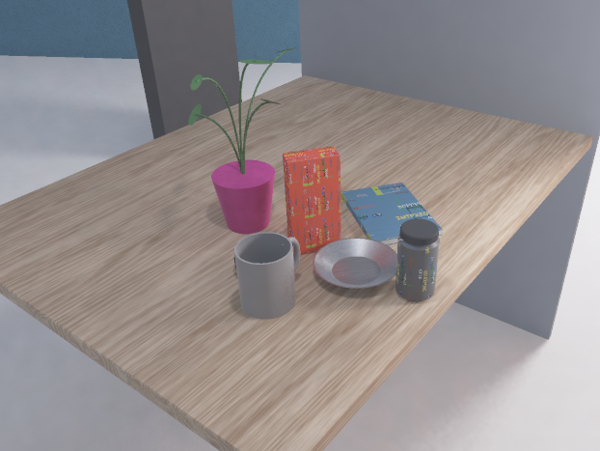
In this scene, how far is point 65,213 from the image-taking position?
122.8 centimetres

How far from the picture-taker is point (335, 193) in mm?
1011

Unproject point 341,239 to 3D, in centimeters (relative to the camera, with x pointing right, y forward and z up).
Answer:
(7.6, 105.7, -2.6)

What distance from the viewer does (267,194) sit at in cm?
109.7

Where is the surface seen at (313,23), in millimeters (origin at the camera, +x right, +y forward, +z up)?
(44, 1832, 625)

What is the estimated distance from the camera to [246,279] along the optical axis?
886 mm

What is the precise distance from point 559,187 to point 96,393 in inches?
55.43

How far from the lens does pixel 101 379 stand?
1740 mm

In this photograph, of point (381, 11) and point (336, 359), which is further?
point (381, 11)

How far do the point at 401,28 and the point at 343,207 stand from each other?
708 mm

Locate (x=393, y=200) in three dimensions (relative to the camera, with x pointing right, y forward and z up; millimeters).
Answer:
(189, 1189, 51)

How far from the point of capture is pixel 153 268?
104.5 cm

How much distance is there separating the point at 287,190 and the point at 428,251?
0.870 feet

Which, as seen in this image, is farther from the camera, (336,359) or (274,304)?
(274,304)

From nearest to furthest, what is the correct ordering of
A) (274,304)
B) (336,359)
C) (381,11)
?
(336,359) → (274,304) → (381,11)

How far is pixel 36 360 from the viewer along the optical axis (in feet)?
5.97

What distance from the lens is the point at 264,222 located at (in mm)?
1133

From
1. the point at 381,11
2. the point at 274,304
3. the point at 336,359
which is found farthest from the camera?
the point at 381,11

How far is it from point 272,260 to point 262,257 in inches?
0.65

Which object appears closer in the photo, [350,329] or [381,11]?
[350,329]

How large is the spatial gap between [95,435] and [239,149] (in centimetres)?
95.7

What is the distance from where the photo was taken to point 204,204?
1237mm

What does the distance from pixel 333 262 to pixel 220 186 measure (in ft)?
0.81
